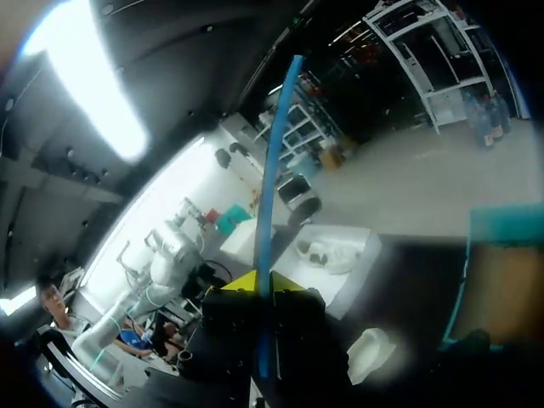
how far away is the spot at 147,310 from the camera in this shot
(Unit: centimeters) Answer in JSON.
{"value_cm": 56}
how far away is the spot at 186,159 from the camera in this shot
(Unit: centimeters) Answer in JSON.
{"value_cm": 425}
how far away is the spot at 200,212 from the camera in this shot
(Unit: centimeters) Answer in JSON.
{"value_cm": 164}
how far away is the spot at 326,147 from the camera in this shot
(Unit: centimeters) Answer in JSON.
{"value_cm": 311}
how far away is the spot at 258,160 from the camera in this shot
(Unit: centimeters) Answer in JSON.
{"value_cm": 497}
